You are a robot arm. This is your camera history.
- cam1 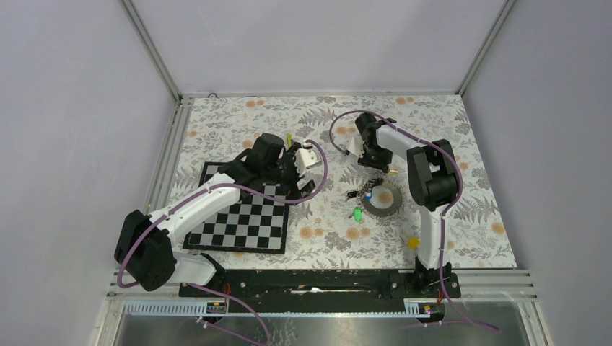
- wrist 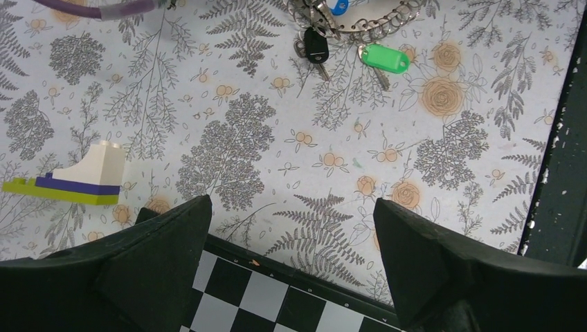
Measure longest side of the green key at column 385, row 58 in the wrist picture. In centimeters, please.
The maximum extent of the green key at column 385, row 58 in the wrist picture is roughly 5.3 cm.
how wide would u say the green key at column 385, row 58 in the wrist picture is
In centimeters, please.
To fit around the green key at column 385, row 58 in the wrist picture, the fingers should spread 2.3 cm.
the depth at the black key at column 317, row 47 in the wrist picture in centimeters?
The camera sees the black key at column 317, row 47 in the wrist picture at a depth of 29.3 cm.
